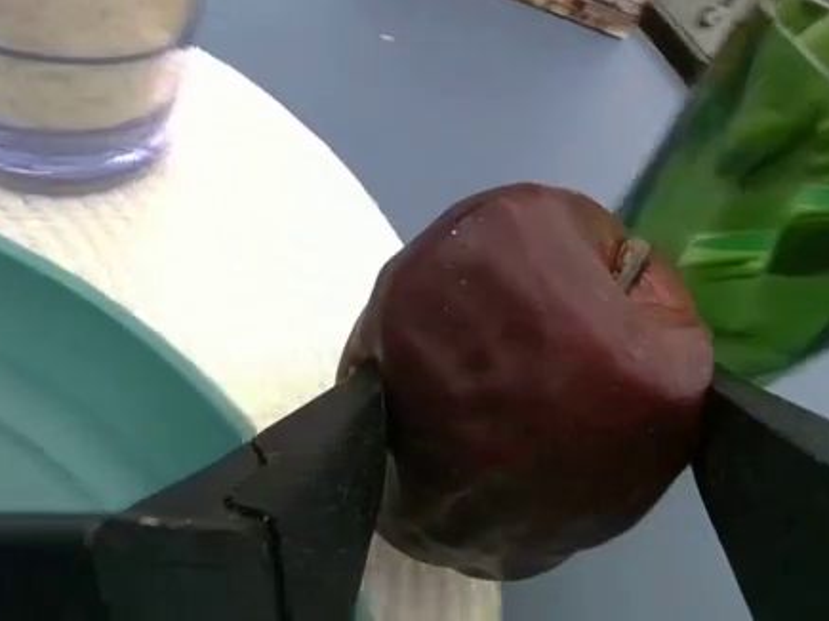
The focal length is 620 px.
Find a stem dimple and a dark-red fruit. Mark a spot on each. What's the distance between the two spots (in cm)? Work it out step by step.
Stem dimple: at (635, 261), depth ≈ 10.3 cm
Dark-red fruit: at (540, 402), depth ≈ 9.2 cm
Offset in the image plane ≈ 2.7 cm
Depth offset = 10.3 − 9.2 = 1.1 cm
Total distance = √(offset in the image plane² + depth offset²) = √(2.7² + 1.1²) = 2.9 cm
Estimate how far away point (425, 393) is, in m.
0.10
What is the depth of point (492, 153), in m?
0.26
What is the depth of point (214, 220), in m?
0.17
